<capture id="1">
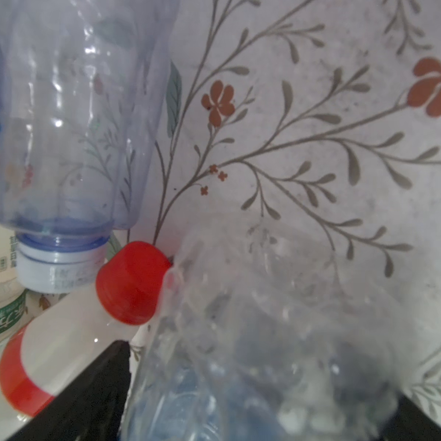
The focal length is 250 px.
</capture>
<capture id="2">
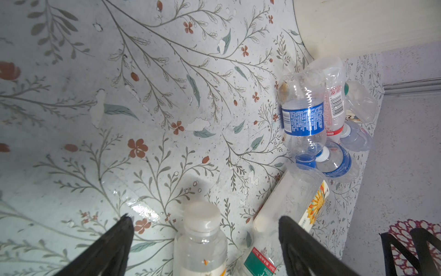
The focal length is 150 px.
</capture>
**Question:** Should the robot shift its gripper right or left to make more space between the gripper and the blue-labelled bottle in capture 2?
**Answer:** Left.

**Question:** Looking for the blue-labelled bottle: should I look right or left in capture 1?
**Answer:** Left.

